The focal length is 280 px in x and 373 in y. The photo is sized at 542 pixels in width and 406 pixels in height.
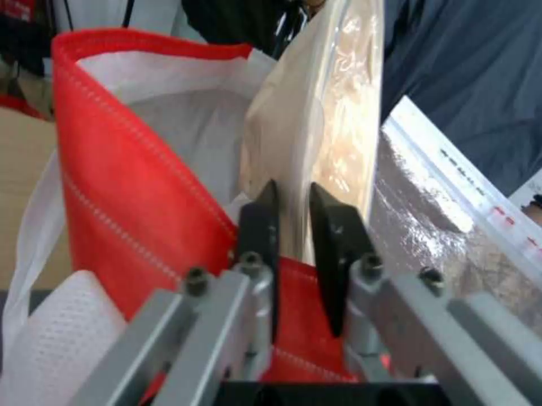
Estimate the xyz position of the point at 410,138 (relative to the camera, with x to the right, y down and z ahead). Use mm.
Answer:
(167, -57, 327)

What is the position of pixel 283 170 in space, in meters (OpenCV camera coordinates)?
(0.007, -0.014, 0.156)

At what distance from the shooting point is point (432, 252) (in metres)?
0.291

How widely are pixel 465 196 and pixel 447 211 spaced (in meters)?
0.020

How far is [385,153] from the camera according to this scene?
33.4 centimetres

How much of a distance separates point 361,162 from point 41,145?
0.462 meters

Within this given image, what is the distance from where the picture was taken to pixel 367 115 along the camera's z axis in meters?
0.189

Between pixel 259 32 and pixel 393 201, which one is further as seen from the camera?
pixel 259 32

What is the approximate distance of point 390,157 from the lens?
33.2 centimetres

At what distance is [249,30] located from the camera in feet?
3.050

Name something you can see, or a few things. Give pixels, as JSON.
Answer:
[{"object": "beige paper bowl", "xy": [316, 113]}, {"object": "takeout bag", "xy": [130, 170]}]

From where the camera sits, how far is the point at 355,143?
0.615 feet

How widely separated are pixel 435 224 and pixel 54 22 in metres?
2.497

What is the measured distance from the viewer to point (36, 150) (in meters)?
0.399

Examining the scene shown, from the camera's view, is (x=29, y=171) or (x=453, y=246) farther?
(x=29, y=171)

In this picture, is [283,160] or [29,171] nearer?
[283,160]

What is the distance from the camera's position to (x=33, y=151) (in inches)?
15.52

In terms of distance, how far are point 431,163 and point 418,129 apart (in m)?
0.036
